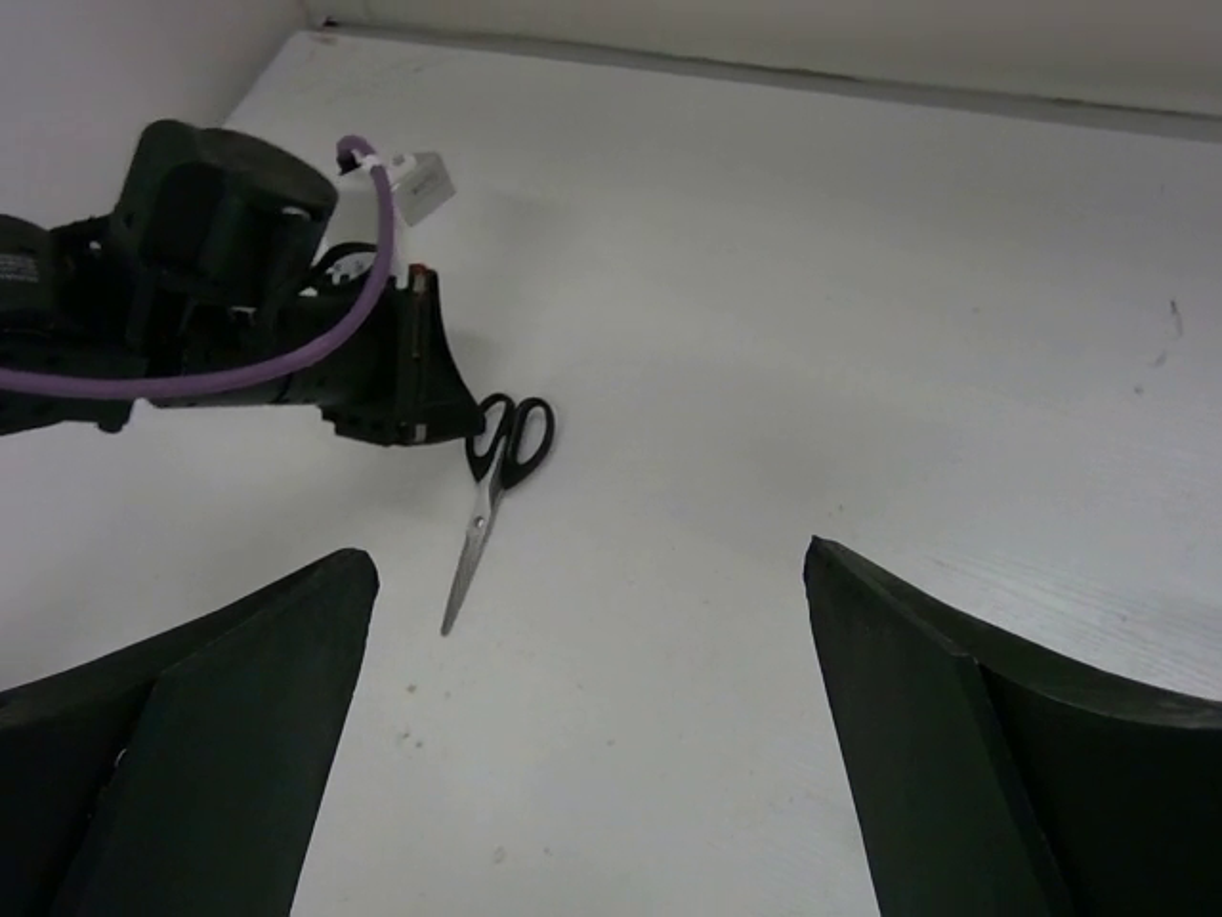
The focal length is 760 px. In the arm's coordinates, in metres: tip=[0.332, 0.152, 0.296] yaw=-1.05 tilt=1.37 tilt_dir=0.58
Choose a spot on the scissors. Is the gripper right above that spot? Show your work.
Scissors: at (499, 469)
Going straight down, the gripper lands at: (765, 742)
Gap right in the picture ~ -0.150 m
Gap up in the picture ~ 0.174 m
Picture right, in the arm's axes = (cos(yaw), sin(yaw)) = (cos(-1.05), sin(-1.05)) = (0.498, -0.867)
Picture up, in the arm's axes = (-sin(yaw), cos(yaw)) = (0.867, 0.498)
Move = gap right * picture right + gap up * picture up = -0.150 * (0.498, -0.867) + 0.174 * (0.867, 0.498) = (0.076, 0.217) m
Goal = tip + move = (0.332, 0.152) + (0.076, 0.217) = (0.408, 0.369) m
Distance to move = sqrt(0.076**2 + 0.217**2) = 0.230 m
Lined up (within 0.02 m)? 0.230 >= 0.02, so no
